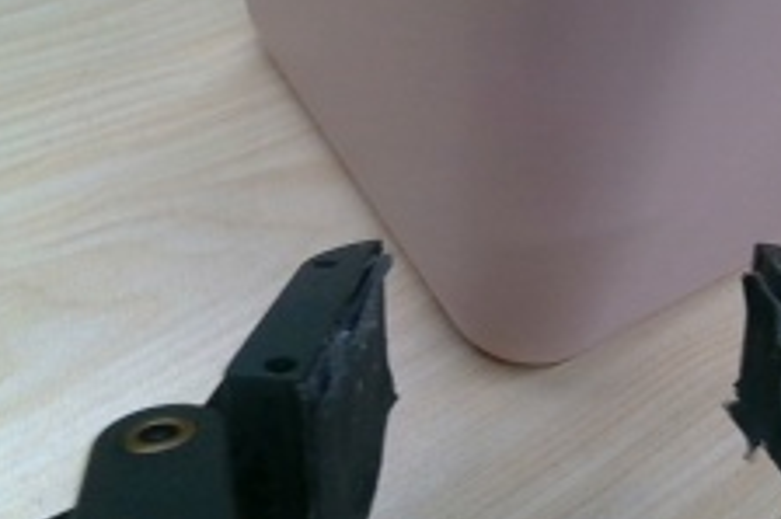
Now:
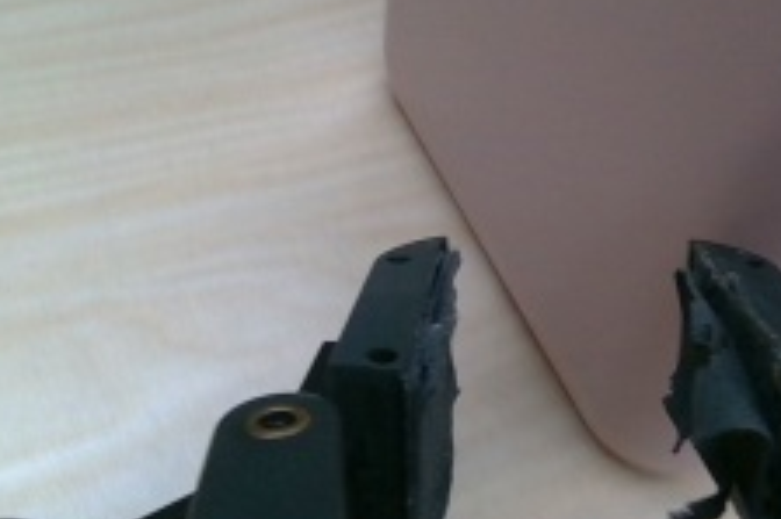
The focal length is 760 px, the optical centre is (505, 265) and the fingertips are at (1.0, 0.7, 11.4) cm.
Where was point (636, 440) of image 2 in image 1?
[522, 343]
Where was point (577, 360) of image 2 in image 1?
[457, 288]
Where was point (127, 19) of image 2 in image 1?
[2, 10]
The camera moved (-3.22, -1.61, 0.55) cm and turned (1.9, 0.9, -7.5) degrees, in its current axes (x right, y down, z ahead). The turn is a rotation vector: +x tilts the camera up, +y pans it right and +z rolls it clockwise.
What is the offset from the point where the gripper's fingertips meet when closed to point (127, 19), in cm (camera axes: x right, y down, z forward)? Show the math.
In image 1: (2, 10)
Lens distortion: small
Corrected for the turn = (2, 10) rotated by (-1.9, -0.9, 7.5) degrees = (27, -29)
Shift in x = 27 - 127 = -100 px
Pixels from centre = 27 - 505 = -478 px
Depth = (focal length × move right - pixels from centre × move ahead) / shift = (760 × (-3.22) - (-478) × 0.55) / (-100) = (-2447.2 - (-262.9)) / (-100) = -2184.3 / (-100) = 21.8 cm
Right of the camera ≈ -10.9 cm
Down from the camera ≈ -7.2 cm
From the fingertips = (right, down, depth) - fingertips = (-10.9, -7.2, 21.8) - (1.0, 0.7, 11.4) = (-11.9, -7.9, 10.4) cm
Between the fingers? no
